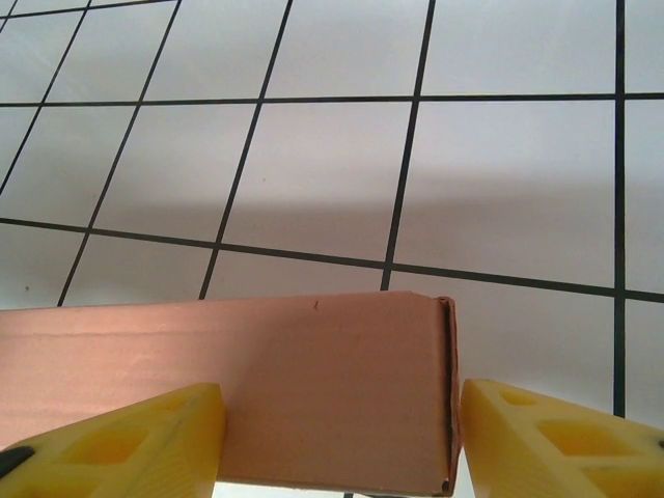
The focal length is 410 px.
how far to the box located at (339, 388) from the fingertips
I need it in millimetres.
The gap from the gripper tips to the box located at (339, 388) is around 7 millimetres.
